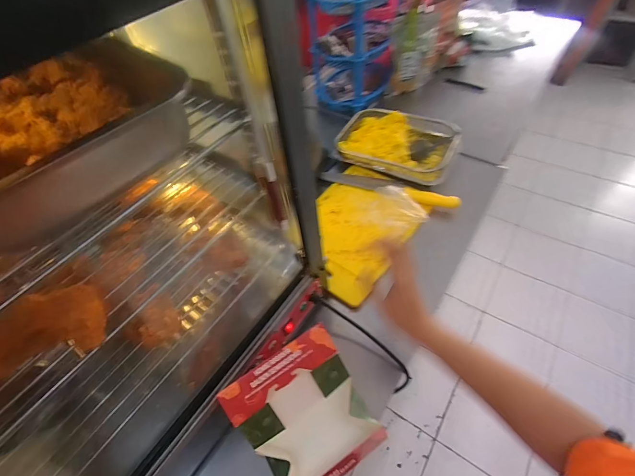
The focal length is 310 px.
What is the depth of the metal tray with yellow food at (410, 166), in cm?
84.0
